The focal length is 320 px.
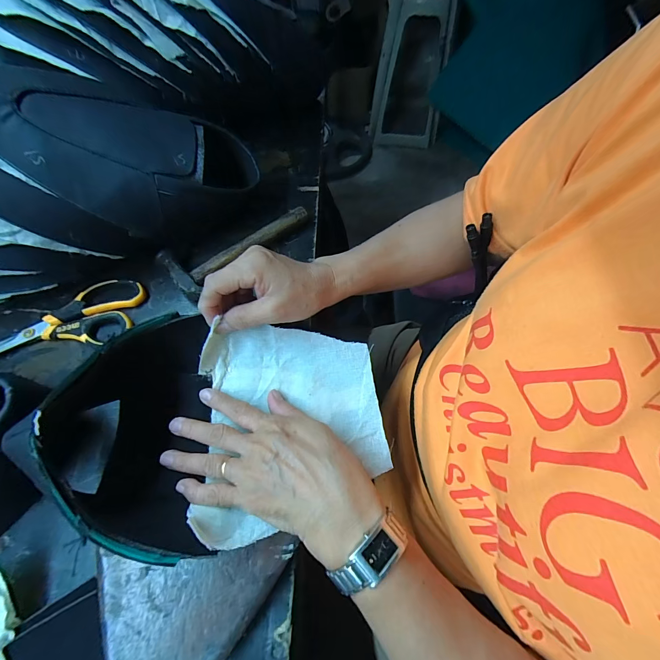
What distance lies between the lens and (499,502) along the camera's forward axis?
0.198 meters

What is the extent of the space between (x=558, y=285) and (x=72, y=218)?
41.3 centimetres

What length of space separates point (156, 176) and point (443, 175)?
1.468 meters

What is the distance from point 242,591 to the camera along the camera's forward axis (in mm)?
239

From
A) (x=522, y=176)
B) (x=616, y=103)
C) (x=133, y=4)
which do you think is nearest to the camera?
(x=616, y=103)

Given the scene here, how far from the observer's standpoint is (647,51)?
169 millimetres

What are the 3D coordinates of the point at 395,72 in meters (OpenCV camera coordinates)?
(0.280, -1.105, 1.375)

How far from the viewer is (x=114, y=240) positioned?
1.137 feet

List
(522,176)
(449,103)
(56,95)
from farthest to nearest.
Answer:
(449,103) → (56,95) → (522,176)

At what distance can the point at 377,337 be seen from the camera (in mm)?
507

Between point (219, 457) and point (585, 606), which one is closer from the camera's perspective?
point (585, 606)

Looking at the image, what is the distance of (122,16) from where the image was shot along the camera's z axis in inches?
14.30

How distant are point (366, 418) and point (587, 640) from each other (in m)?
0.176

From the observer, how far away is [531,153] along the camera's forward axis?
0.844 ft

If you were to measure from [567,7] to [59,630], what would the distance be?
2071mm

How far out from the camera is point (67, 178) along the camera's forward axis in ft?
0.987

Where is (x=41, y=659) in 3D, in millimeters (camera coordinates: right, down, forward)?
(-206, 236, 229)

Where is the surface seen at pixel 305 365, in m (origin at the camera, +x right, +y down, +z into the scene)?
(-0.023, 0.034, 0.313)

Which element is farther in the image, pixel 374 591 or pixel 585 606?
pixel 374 591

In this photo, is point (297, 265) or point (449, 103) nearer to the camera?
point (297, 265)

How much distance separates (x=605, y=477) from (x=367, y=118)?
1817 mm

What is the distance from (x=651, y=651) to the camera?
0.132 meters

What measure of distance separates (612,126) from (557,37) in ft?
5.644
